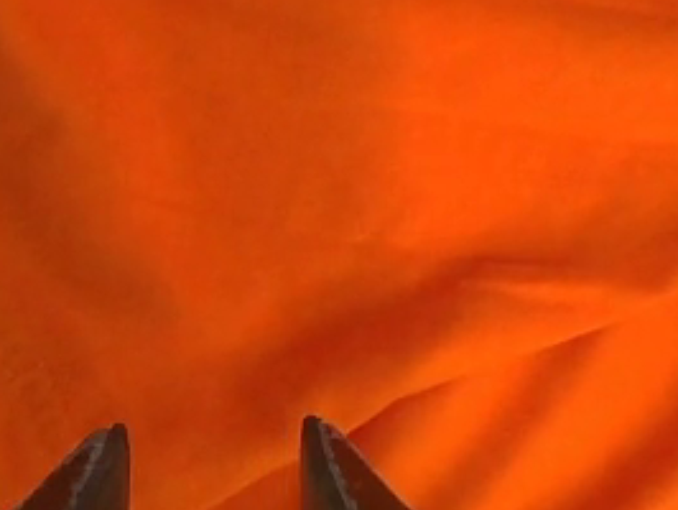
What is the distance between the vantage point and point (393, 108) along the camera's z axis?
18.2 centimetres

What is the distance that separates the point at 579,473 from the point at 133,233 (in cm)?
10.8

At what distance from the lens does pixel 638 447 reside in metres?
0.218

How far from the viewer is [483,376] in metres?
0.204

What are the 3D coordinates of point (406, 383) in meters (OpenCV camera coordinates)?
(0.013, 0.025, 0.195)

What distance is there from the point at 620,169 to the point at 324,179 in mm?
57

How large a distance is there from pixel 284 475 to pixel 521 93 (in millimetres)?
84

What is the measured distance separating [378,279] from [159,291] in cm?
4.1

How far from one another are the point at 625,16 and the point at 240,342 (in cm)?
9.1

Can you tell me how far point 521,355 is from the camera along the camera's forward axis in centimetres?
20.0

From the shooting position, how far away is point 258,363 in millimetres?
186

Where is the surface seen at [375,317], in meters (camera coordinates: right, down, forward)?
(0.007, 0.012, 0.191)

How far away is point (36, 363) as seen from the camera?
0.172 meters

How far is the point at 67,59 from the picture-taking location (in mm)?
162

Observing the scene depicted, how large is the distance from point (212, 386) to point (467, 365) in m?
0.050

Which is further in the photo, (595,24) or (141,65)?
(595,24)

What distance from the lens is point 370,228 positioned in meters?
0.186

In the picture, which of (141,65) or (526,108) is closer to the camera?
(141,65)

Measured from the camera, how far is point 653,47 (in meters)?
0.192

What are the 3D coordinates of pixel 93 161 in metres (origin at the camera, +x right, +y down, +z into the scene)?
(-0.042, -0.016, 0.169)
